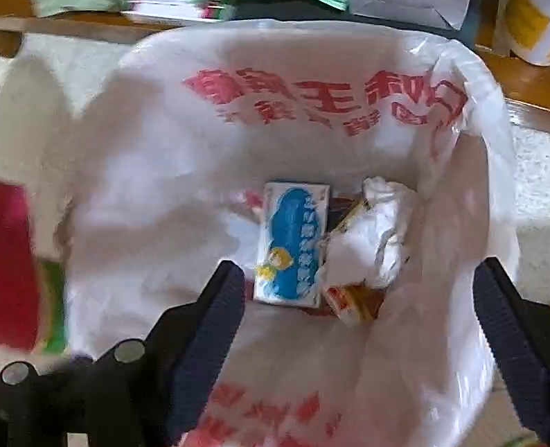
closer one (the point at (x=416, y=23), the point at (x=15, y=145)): The point at (x=416, y=23).
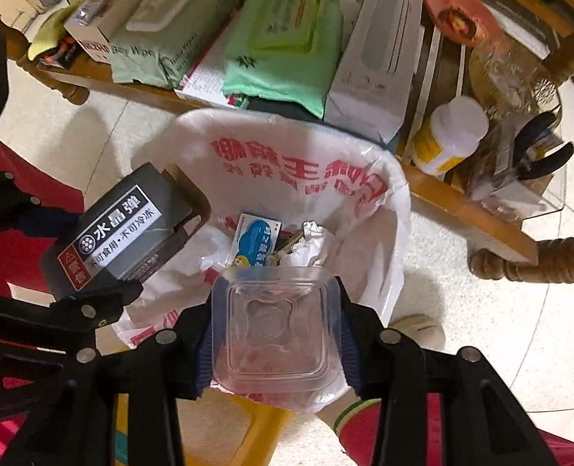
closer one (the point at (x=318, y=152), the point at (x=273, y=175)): The point at (x=318, y=152).
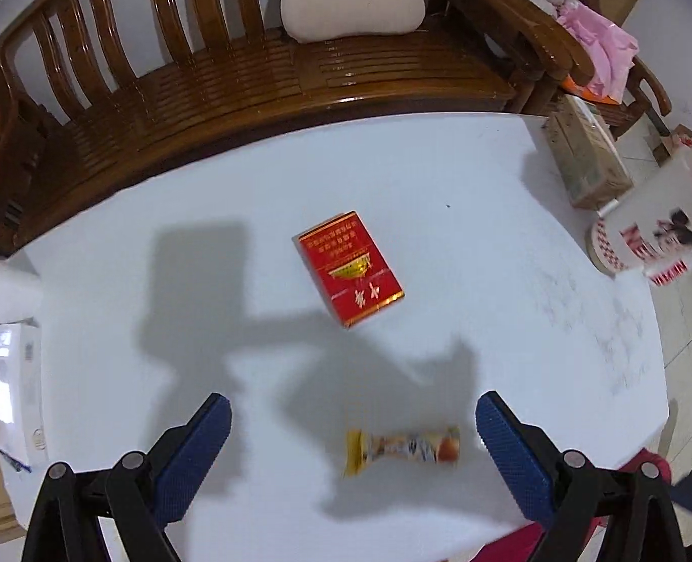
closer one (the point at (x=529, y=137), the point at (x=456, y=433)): The point at (x=456, y=433).
